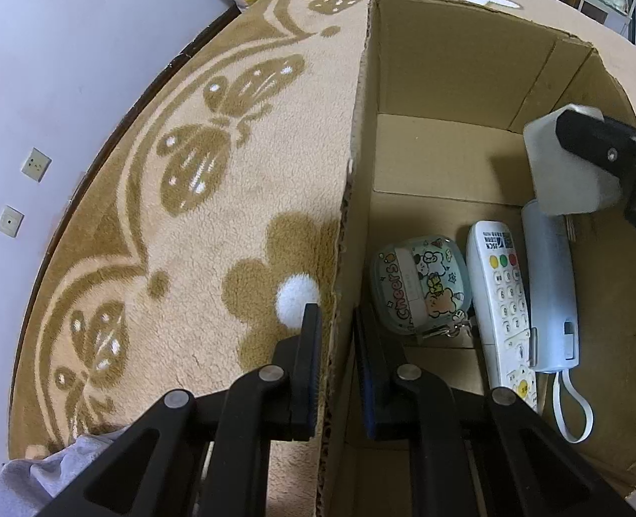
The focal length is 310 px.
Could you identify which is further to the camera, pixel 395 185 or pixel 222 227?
pixel 222 227

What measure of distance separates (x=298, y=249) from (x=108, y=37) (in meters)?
1.014

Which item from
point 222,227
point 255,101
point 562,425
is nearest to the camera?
point 562,425

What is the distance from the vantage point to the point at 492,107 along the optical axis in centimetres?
17.6

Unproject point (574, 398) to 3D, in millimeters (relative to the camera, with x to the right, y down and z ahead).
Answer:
(144, 85, 117)

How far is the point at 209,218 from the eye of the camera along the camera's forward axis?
231mm

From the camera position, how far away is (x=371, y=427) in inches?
2.70

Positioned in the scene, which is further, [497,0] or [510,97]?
[497,0]

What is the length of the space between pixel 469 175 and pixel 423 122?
2.14 inches

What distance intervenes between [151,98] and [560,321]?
120.9cm

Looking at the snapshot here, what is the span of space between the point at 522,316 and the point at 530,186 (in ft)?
0.323

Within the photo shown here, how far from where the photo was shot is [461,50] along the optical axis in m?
0.136

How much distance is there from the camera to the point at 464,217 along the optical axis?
0.607 feet

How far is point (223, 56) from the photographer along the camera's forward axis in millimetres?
301

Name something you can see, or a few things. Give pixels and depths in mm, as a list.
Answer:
- pale blue handset (551, 288): 139 mm
- white remote (501, 298): 145 mm
- round printed case (418, 286): 157 mm
- patterned blanket (221, 188): 237 mm

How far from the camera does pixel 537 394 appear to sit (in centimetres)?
14.5

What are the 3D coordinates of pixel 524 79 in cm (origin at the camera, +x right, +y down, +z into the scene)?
(13.2, -11.3, 14.1)

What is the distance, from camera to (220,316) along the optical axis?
0.204m
